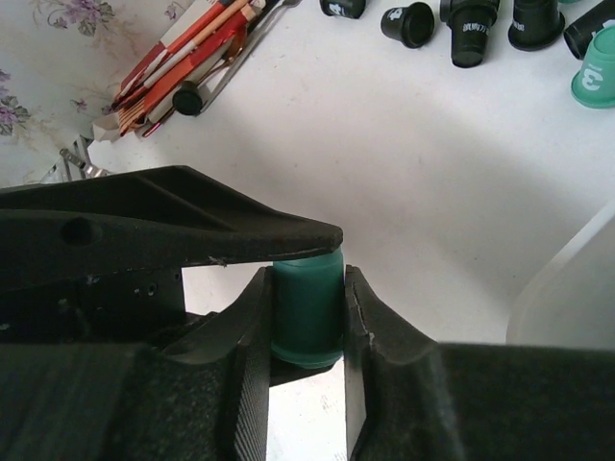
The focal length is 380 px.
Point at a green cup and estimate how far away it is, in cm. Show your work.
Location: (594, 81)
Edges: (592, 40), (592, 108)
Size in the image = 108 - 40 = 68 px
Real size ≈ 4.3 cm
Depth = focal length · real size / size in the image = 380 · 4.3 / 68 = 24.0 cm
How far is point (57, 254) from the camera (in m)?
0.103
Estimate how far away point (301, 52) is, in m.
0.426
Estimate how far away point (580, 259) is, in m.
0.177
